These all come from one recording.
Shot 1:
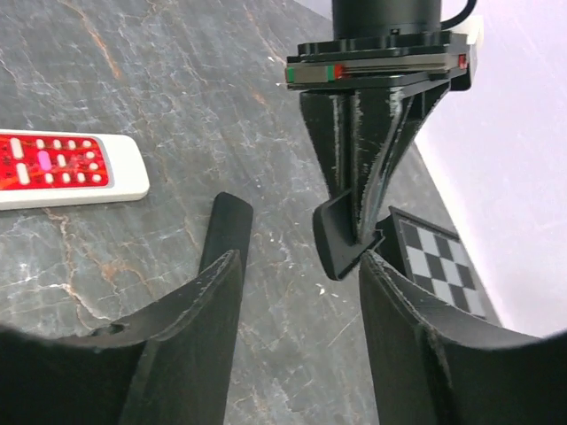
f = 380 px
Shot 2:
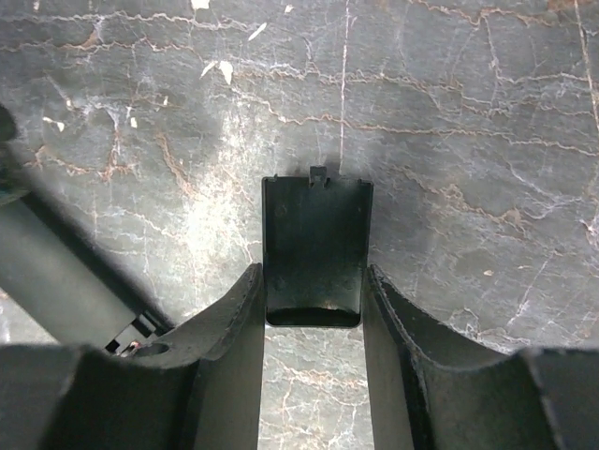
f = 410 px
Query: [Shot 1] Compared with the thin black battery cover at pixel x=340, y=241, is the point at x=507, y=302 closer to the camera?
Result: no
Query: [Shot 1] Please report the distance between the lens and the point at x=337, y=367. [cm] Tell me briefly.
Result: Maybe 34.9 cm.
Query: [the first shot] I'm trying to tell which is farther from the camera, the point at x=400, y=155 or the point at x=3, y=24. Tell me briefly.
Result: The point at x=3, y=24 lies farther out.
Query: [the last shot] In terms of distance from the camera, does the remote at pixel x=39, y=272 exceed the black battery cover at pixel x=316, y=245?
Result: yes
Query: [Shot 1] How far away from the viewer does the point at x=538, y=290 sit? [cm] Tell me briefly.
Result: Maybe 57.3 cm.
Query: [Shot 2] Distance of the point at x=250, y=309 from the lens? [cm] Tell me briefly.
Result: Somewhere near 10.1 cm.
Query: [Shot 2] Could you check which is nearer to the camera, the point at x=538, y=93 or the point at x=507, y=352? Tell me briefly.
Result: I'd say the point at x=538, y=93.
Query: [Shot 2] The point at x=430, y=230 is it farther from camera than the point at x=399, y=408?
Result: yes
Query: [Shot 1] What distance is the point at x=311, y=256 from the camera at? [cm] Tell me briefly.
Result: It's 39.6 cm away.
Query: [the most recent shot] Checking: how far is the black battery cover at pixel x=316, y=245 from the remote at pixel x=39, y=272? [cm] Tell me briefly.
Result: It's about 11.6 cm.
